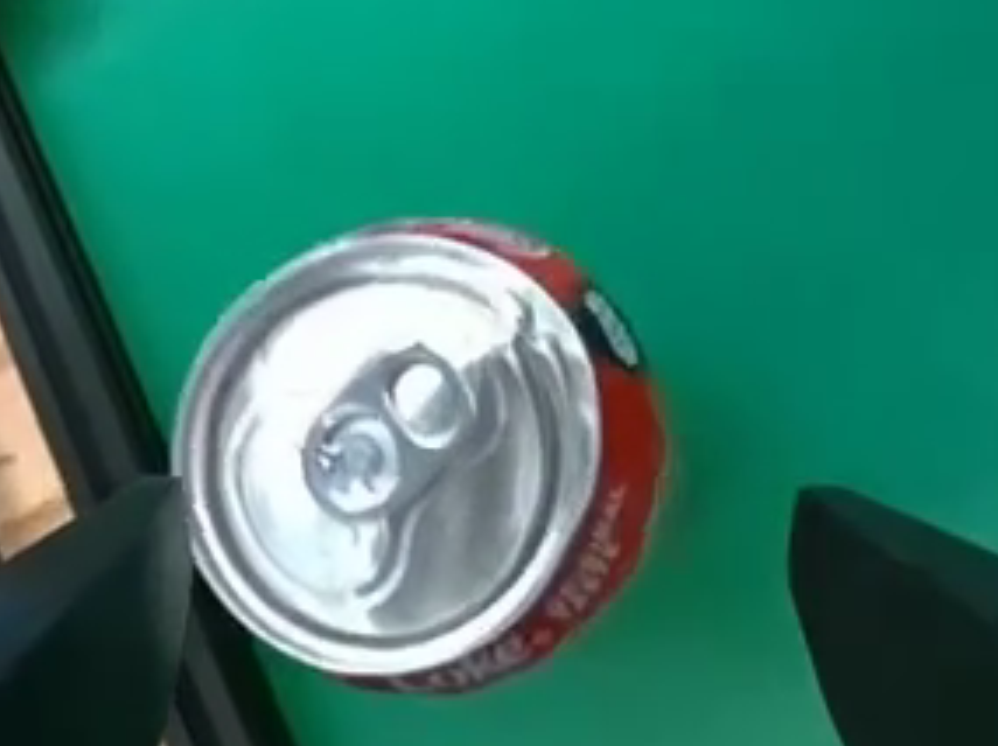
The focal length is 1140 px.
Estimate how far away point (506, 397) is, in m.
0.13
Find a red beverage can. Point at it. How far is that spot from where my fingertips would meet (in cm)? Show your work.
Where the fingertips would meet: pixel (493, 532), depth ≈ 11.0 cm
Red beverage can: pixel (414, 453), depth ≈ 13.4 cm
Forward = object depth - fingertip depth = 13.4 - 11.0 = 2.4 cm
Right of the fingertips ≈ -0.7 cm
Down from the fingertips ≈ -0.5 cm
Total distance = √(forward² + right² + down²) = √(2.4² + (-0.7)² + (-0.5)²) = 2.5 cm
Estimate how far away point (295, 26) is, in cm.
28.0
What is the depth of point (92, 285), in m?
0.28
